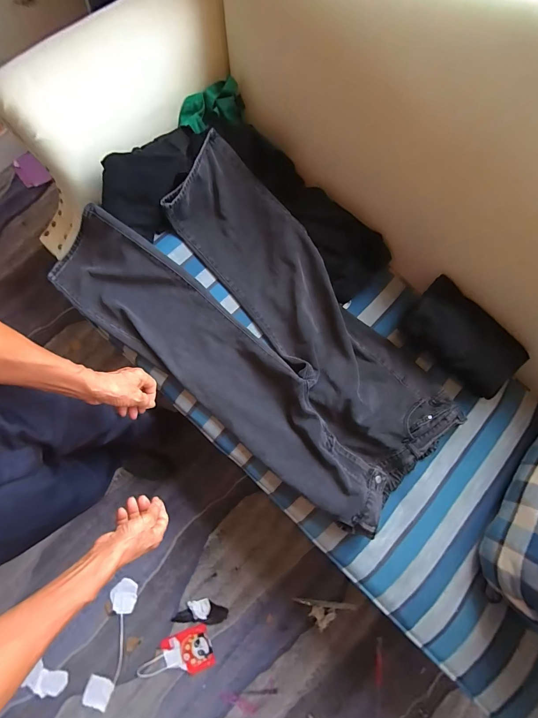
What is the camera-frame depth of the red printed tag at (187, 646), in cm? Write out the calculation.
Opposite edges: (164, 659), (211, 644)
Physical size across the line of sight ≈ 16.0 cm
Size in the image = √((211 − 164)² + (659 − 644)²) = 49 px
Focal length ≈ 310 px
Depth = focal length × physical size ÷ size in the image = 310 × 16.0 ÷ 49 = 101.2 cm
